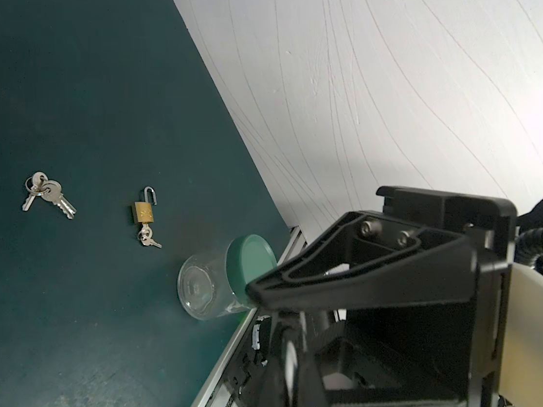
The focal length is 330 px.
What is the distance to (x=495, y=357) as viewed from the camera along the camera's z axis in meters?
0.135

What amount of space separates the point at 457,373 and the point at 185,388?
0.354 meters

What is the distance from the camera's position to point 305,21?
62.7cm

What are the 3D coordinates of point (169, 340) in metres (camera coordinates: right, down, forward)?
(-0.121, 0.151, 0.402)

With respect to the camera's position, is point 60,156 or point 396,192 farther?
point 60,156

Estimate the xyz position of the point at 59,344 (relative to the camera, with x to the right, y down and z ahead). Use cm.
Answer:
(-19.0, 11.8, 30.7)

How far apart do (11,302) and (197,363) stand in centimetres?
21.9

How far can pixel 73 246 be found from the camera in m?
0.342

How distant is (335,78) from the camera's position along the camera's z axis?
2.121ft

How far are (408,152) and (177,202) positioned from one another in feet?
1.498

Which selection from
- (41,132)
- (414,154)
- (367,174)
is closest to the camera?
(41,132)

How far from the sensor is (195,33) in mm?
711

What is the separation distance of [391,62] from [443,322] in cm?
57.6

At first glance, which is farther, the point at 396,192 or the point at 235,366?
the point at 235,366

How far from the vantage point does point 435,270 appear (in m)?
0.115

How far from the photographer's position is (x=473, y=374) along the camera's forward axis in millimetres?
125

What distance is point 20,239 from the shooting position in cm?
30.5

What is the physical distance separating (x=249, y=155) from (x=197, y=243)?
0.873 feet

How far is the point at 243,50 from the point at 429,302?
674 mm

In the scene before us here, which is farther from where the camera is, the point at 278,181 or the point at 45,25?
the point at 278,181

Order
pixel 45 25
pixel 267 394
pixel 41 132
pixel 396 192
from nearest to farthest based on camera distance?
pixel 267 394, pixel 396 192, pixel 41 132, pixel 45 25

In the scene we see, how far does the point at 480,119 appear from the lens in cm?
58.5

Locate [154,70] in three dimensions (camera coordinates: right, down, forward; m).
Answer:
(-0.186, -0.202, 0.528)
